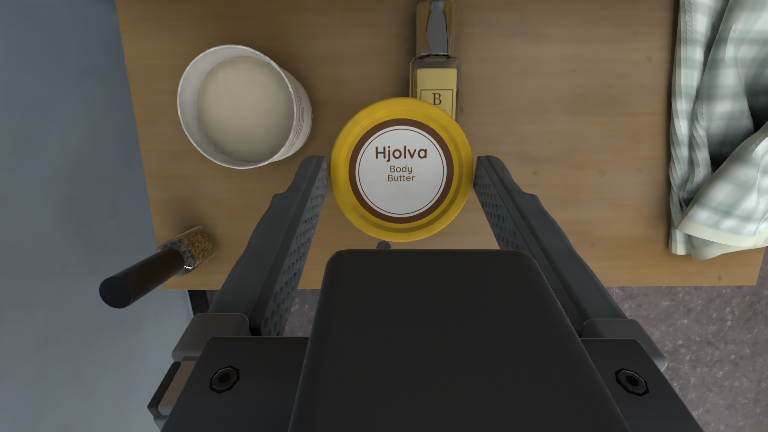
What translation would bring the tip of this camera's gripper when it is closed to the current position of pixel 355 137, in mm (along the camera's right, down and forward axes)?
(-22, -16, -5)

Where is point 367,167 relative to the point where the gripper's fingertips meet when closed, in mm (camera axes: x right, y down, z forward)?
(-16, -2, -2)

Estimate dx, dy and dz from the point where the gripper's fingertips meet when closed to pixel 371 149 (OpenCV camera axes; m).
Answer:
(-0.014, -0.010, -0.004)

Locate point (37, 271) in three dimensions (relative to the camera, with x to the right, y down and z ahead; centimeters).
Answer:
(-59.7, 9.6, 58.8)

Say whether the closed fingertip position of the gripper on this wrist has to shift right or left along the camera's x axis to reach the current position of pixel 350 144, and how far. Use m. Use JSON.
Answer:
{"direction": "left", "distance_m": 0.024}

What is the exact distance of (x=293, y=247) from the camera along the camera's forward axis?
4.21 inches

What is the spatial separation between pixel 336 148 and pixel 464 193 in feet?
0.21

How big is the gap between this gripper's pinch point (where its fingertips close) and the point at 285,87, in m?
0.09

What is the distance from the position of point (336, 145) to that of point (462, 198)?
66 millimetres

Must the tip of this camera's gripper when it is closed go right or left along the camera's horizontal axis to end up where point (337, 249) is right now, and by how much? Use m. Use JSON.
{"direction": "left", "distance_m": 0.043}

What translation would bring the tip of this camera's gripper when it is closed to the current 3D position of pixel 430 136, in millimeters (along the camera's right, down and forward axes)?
(14, -16, -6)

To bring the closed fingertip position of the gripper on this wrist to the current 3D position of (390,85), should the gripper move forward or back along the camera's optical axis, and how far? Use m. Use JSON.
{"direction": "forward", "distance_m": 0.059}

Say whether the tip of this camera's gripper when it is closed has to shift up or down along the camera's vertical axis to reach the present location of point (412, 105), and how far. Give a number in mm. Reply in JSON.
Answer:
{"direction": "up", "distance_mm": 29}

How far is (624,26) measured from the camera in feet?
0.71

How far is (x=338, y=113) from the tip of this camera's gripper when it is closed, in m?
0.09

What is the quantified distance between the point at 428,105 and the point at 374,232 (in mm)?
66

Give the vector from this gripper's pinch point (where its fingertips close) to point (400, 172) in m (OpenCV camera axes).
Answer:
(0.000, 0.001, -0.002)

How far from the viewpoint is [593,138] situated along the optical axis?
233 mm

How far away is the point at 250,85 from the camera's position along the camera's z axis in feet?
0.64

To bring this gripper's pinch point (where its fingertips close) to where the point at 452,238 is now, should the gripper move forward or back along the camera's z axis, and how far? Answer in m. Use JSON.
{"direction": "forward", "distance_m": 0.083}
